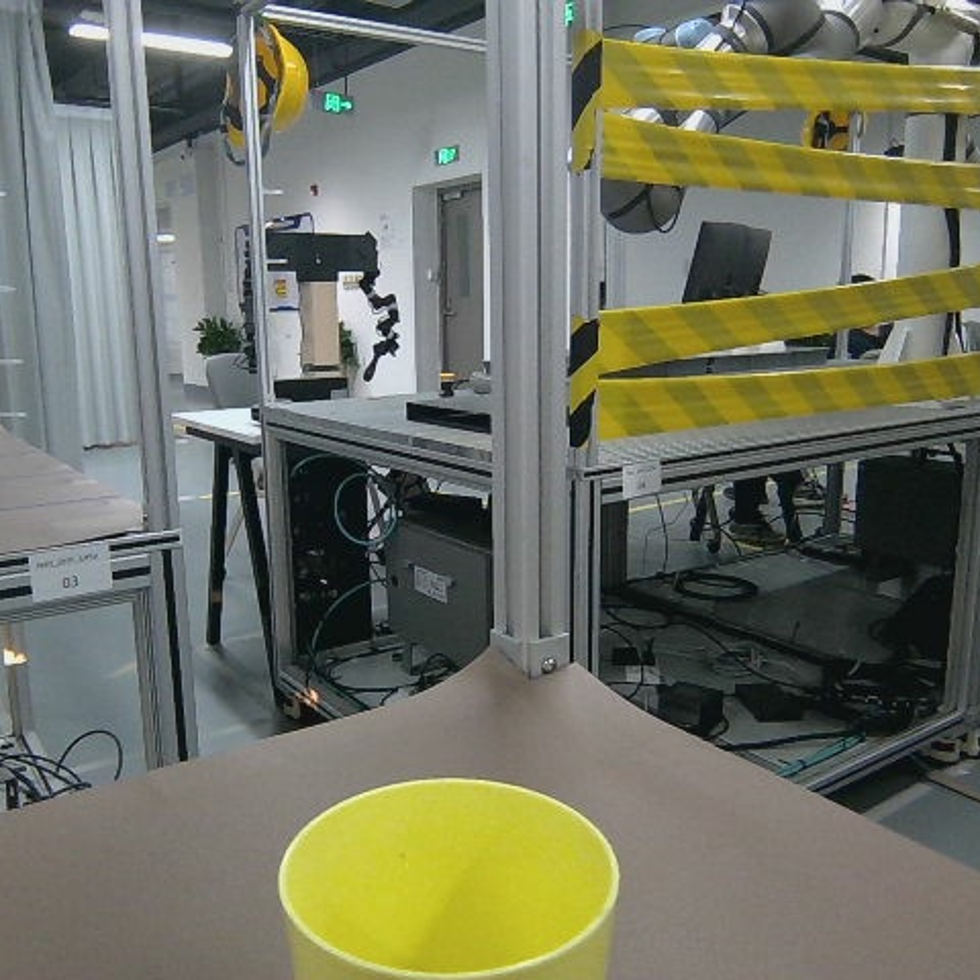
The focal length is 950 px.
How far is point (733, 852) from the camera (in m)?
0.365
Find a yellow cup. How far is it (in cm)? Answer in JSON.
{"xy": [456, 878], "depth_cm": 25.1}
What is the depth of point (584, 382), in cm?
135.3
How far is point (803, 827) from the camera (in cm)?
38.1
